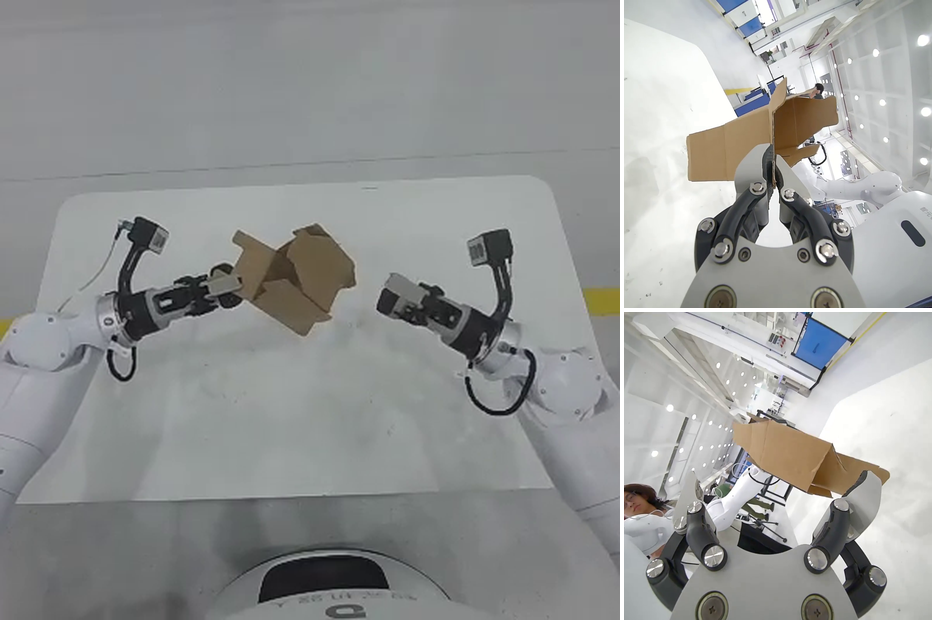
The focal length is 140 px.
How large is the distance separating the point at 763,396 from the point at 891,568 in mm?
5766

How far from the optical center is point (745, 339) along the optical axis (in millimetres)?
3160

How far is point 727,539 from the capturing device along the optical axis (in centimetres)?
76.7

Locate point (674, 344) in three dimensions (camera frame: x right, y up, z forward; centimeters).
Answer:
(-230.3, 271.7, 281.3)

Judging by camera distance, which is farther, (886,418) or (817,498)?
(817,498)

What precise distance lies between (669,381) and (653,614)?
4.39m

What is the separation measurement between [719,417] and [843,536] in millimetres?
6177

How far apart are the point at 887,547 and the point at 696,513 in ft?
0.96

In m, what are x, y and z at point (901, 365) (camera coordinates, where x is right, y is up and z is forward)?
(1.231, 0.991, 1.308)

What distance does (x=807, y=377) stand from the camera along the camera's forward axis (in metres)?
3.67

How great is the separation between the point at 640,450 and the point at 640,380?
1534 millimetres

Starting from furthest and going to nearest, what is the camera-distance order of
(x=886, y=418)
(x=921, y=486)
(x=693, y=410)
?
(x=693, y=410) > (x=886, y=418) > (x=921, y=486)

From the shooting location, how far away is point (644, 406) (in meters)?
2.75

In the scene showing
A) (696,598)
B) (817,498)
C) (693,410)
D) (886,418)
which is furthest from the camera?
(693,410)

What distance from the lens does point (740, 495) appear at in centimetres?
49.7

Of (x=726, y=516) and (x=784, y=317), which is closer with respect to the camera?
(x=726, y=516)

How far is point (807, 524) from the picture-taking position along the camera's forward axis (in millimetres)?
486

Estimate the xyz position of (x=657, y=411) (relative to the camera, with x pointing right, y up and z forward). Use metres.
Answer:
(-2.855, 1.284, 3.070)

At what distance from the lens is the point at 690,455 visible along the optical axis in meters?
4.67

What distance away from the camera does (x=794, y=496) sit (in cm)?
69.2

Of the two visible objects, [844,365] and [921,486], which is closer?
[921,486]

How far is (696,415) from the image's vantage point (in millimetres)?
4368

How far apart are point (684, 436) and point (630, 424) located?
1577 millimetres
